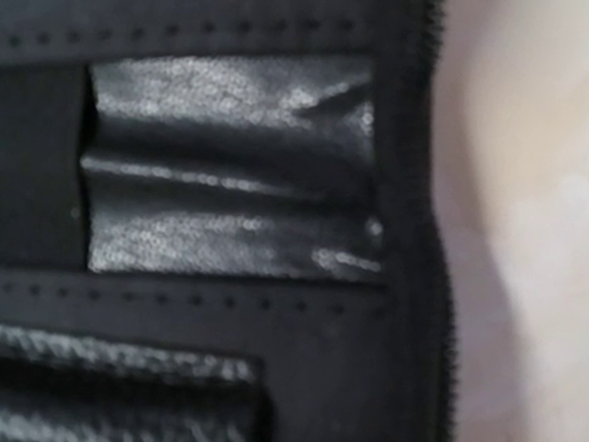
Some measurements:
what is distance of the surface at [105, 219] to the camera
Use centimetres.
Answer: around 12.0 cm
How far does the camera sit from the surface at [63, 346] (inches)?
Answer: around 4.8 in
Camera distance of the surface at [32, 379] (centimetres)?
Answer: around 12.2 cm
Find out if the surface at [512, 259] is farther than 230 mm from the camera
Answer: no
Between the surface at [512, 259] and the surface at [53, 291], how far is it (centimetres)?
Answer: around 7.6 cm
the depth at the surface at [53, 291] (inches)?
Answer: around 4.8 in
